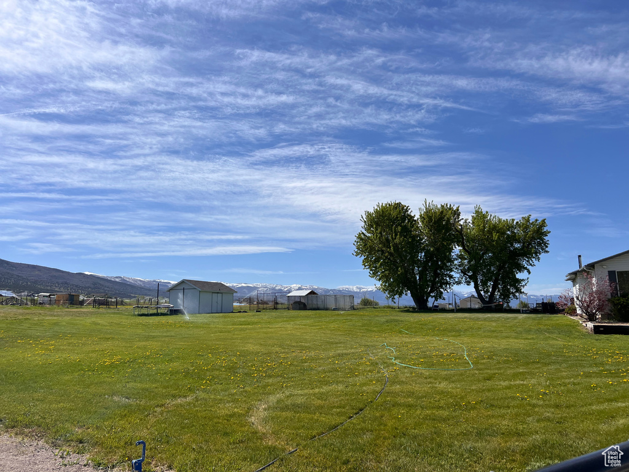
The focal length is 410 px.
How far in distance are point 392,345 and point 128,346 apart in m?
11.3

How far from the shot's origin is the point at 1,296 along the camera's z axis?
65625mm

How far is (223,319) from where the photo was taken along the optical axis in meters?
38.6

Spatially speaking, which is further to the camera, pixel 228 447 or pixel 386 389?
pixel 386 389

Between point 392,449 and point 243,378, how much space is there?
5.75 m

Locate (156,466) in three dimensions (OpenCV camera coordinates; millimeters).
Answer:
(-2275, 3331, 5953)

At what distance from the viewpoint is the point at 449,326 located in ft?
90.3

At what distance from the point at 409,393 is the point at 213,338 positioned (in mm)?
13906

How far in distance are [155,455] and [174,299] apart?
52.6 m

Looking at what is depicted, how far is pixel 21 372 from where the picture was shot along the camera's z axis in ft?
38.1

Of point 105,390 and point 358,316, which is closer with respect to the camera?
point 105,390

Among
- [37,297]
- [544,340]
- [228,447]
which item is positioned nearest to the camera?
[228,447]

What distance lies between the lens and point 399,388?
976cm

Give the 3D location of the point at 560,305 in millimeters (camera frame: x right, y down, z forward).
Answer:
(19602, 5555, 32844)

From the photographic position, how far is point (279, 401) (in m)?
8.93

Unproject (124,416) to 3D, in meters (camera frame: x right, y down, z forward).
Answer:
(-3.64, 3.47, 7.90)

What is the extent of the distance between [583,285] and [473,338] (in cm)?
1291

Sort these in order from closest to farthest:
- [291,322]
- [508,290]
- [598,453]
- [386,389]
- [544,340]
[598,453] → [386,389] → [544,340] → [291,322] → [508,290]

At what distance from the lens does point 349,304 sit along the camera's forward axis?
59.1 m

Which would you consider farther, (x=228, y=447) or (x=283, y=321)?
(x=283, y=321)

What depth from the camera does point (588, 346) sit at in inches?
651

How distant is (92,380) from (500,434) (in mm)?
9692

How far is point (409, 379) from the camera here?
35.3 feet
